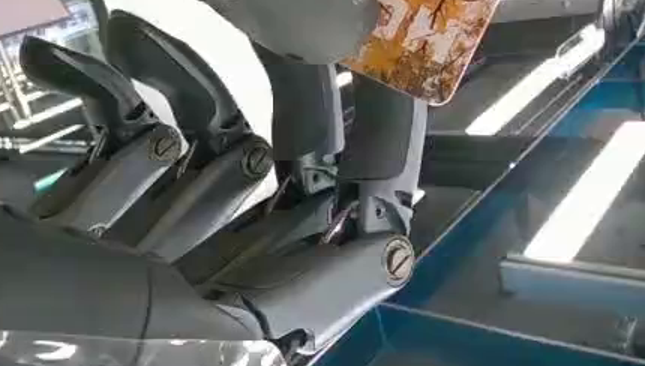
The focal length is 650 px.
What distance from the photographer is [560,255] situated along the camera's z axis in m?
2.523

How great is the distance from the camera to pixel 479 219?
299.6 cm

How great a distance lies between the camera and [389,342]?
2550 mm

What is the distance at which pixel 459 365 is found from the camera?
2.353m

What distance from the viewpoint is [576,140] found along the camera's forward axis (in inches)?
146.18

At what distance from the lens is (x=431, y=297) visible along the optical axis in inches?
107.13

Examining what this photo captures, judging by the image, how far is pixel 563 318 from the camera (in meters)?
2.411

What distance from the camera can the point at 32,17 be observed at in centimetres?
130.5

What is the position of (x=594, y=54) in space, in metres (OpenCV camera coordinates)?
(1.881, -0.885, 4.320)

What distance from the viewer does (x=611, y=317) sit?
91.30 inches
